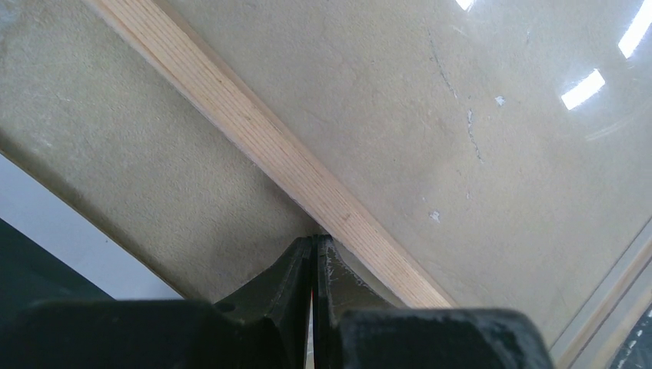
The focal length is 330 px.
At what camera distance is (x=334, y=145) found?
0.15 m

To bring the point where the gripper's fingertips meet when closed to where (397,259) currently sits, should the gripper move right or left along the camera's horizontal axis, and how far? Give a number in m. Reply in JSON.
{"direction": "right", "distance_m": 0.038}

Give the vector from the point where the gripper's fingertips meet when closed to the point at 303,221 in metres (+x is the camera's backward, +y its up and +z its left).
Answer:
(-0.001, 0.010, 0.005)

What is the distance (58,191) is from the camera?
116 millimetres

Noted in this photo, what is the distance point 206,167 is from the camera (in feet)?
0.43

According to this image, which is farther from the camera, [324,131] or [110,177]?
[324,131]

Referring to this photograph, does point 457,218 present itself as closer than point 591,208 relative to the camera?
Yes

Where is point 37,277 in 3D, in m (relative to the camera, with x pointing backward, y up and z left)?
(-0.117, -0.032, 0.105)

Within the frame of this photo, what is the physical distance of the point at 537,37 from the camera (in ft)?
0.57

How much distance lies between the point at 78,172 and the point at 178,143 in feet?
0.12

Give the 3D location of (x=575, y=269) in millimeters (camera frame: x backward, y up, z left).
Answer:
(-221, -55, -166)

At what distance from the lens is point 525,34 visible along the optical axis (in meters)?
0.17

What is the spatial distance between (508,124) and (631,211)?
13.6 cm

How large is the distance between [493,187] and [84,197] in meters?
0.19

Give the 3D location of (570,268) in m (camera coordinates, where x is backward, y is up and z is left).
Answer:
(-0.219, -0.054, -0.161)

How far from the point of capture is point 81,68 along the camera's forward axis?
11.2 cm

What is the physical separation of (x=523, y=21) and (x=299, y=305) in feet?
0.59

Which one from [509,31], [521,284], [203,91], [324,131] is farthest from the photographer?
[521,284]

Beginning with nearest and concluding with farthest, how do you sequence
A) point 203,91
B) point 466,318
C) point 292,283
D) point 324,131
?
point 466,318, point 292,283, point 203,91, point 324,131

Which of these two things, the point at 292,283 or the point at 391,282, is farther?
the point at 391,282

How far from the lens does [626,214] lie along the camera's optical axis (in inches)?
8.99

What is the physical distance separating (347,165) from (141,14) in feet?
0.31

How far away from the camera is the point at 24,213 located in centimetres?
11.1

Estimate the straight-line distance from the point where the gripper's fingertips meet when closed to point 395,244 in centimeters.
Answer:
4.4

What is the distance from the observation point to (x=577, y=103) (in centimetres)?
19.3

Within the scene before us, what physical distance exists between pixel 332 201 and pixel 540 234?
5.73 inches

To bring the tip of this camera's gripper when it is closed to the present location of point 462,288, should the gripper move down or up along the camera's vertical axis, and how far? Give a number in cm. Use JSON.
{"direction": "down", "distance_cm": 3.3}
